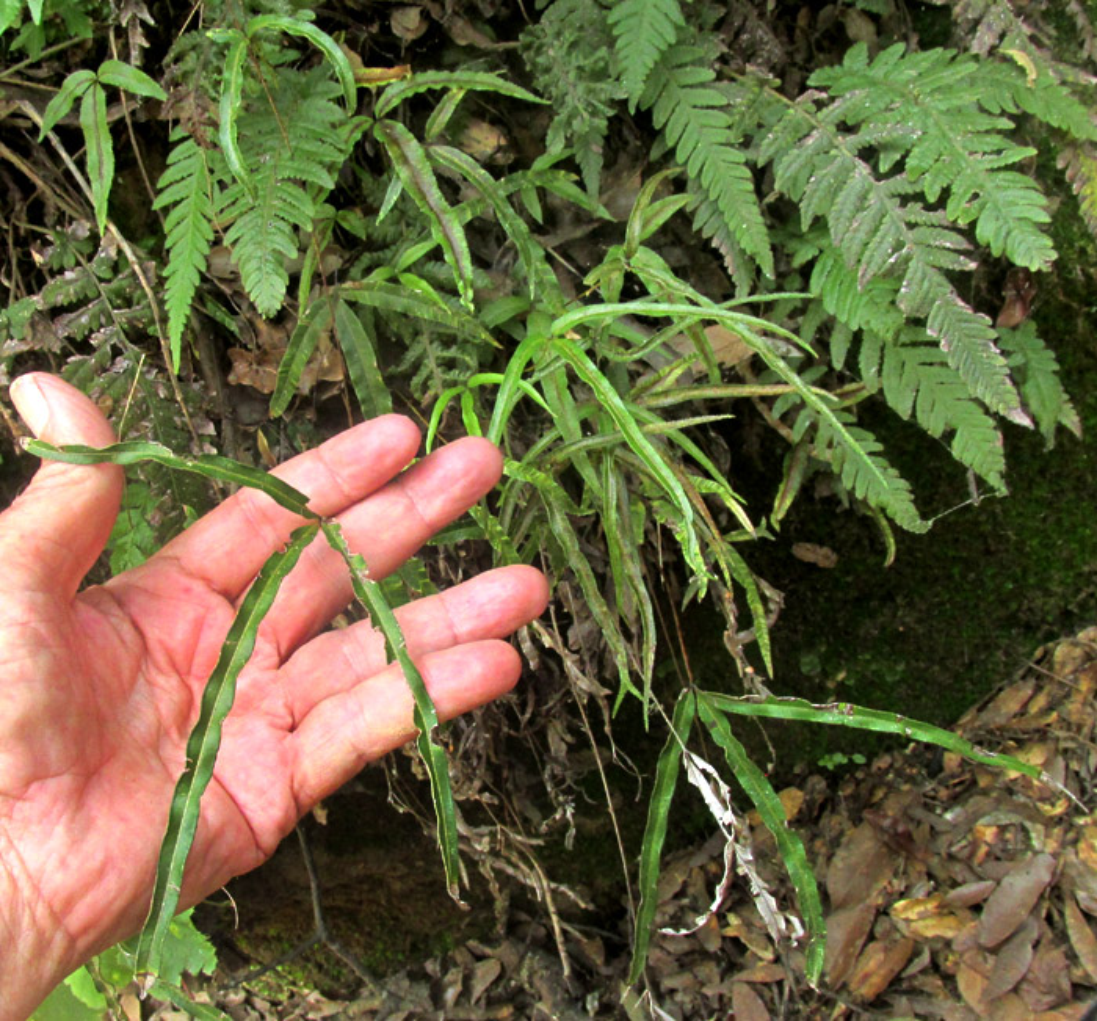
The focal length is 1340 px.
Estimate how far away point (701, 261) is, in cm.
48.3
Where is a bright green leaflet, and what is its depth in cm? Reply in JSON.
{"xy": [210, 745], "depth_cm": 34.9}
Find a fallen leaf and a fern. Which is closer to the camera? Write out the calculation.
Fallen leaf: at (1014, 899), depth ≈ 51.6 cm
Fern: at (890, 223), depth ≈ 43.5 cm
Compare the depths: 43.5 < 51.6
Closer to the camera: fern
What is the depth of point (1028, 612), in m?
0.545
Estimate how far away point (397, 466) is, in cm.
39.6
